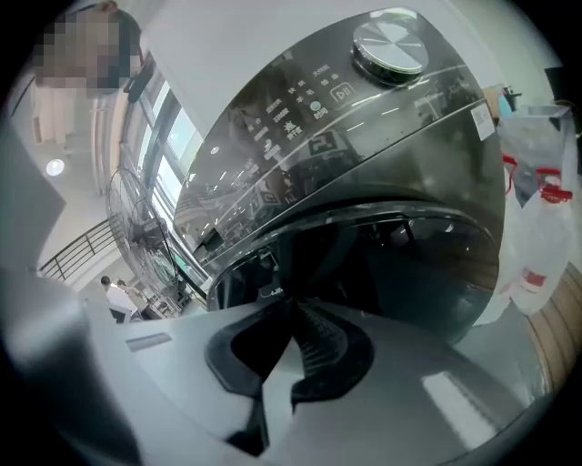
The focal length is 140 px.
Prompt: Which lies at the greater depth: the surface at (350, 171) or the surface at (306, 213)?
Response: the surface at (306, 213)

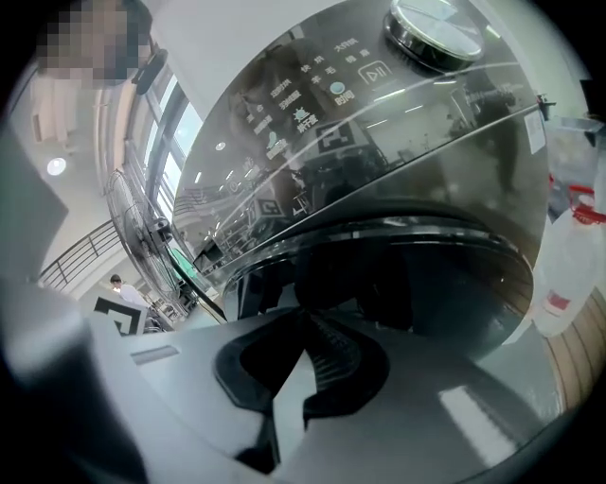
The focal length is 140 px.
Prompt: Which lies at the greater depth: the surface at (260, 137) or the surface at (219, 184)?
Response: the surface at (219, 184)

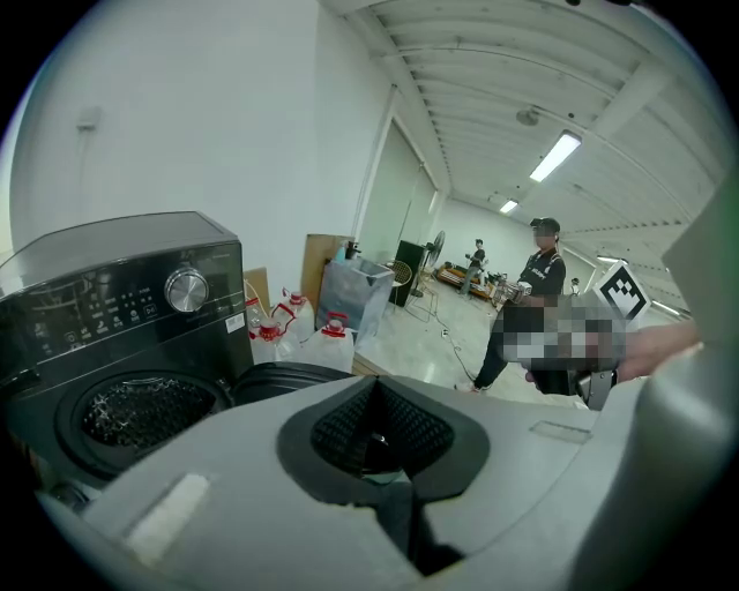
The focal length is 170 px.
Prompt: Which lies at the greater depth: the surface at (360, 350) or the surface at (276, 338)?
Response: the surface at (360, 350)

